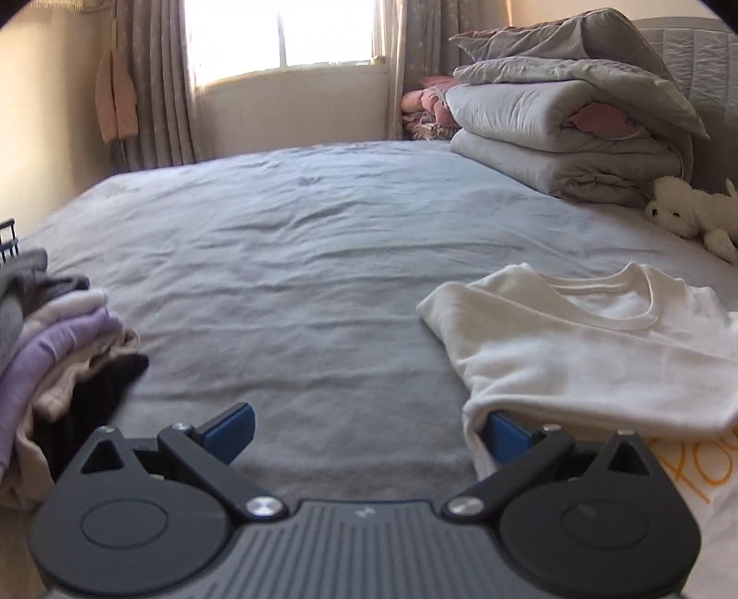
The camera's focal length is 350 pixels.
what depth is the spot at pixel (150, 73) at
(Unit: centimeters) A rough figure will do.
149 cm
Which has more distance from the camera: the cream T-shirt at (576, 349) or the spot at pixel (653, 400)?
the cream T-shirt at (576, 349)
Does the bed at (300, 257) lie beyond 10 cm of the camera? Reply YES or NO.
YES
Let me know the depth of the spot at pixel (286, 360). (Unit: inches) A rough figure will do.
8 in
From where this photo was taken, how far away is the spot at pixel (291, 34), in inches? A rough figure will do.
67 in
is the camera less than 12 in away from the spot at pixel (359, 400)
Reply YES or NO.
YES
